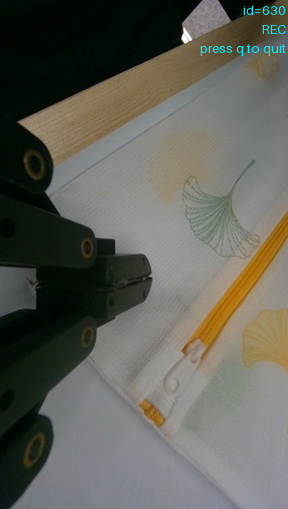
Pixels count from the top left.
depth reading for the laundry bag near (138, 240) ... 12.1 cm
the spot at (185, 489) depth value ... 10.7 cm
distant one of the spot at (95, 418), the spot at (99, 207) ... The spot at (99, 207)
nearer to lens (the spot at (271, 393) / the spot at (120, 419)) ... The spot at (120, 419)
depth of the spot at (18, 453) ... 4.9 cm
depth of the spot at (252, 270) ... 14.2 cm
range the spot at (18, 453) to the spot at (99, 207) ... 9.1 cm
